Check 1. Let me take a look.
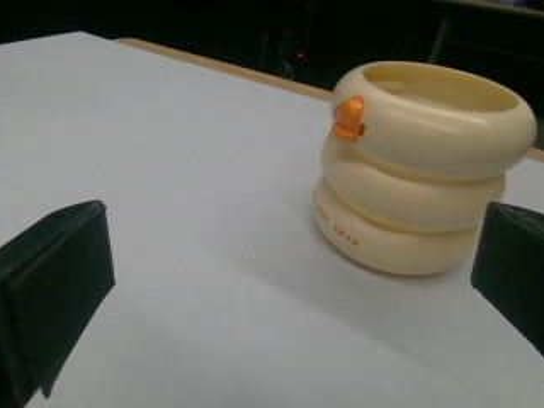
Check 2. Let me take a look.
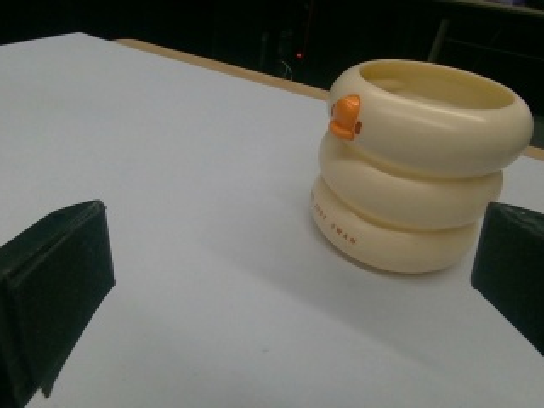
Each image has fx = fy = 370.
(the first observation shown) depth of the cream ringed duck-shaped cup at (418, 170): 171 mm
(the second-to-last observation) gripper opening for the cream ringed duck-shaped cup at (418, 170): 95 mm
